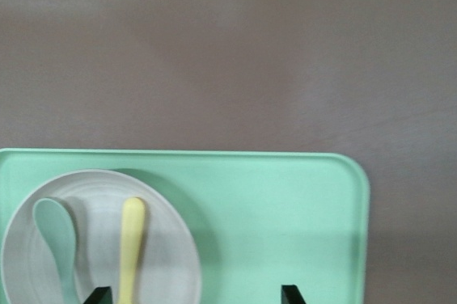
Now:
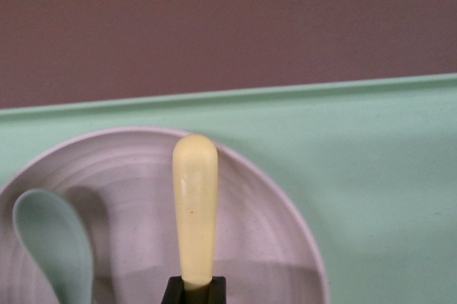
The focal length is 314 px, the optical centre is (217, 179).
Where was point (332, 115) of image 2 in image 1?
[222, 169]
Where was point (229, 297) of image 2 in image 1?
[153, 270]
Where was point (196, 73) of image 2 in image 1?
[145, 135]
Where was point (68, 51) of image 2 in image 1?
[71, 114]
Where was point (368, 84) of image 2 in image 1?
[243, 153]
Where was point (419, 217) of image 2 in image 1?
[269, 235]
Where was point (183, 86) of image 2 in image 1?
[137, 142]
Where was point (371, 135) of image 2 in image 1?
[244, 183]
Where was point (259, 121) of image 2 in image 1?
[178, 168]
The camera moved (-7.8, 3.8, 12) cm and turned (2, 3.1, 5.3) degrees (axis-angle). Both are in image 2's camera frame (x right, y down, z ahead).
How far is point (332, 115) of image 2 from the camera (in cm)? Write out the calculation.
In image 1: (222, 169)
Lens distortion: small
With the camera's turn undone = (222, 169) rotated by (-2, -3.1, -5.3) degrees = (205, 180)
Shift in x = 205 − 332 = -127 px
Pixels from centre = 205 − 217 = -12 px
Depth = (focal length × move right − pixels from centre × move ahead) / shift = (314 × (-7.8) − (-12) × 12) / (-127) = (-2449.2 − (-144)) / (-127) = -2305.2 / (-127) = 18.2 cm
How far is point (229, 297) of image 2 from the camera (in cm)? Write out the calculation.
In image 1: (153, 270)
Lens distortion: small
With the camera's turn undone = (153, 270) rotated by (-2, -3.1, -5.3) degrees = (144, 290)
Shift in x = 144 − 229 = -85 px
Pixels from centre = 144 − 217 = -73 px
Depth = (focal length × move right − pixels from centre × move ahead) / shift = (314 × (-7.8) − (-73) × 12) / (-85) = (-2449.2 − (-876)) / (-85) = -1573.2 / (-85) = 18.5 cm
